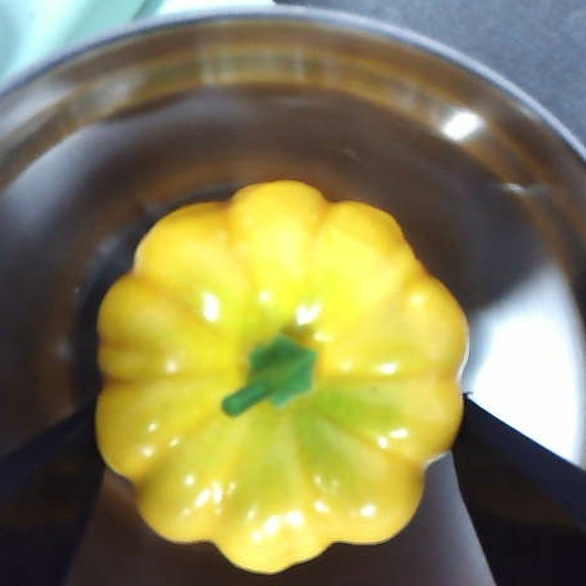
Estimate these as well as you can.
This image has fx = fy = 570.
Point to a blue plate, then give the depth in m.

This image doesn't seem to have a blue plate in it.

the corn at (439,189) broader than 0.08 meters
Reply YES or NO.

I can't spot any corn.

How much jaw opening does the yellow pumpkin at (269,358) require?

Maybe 0.064 meters.

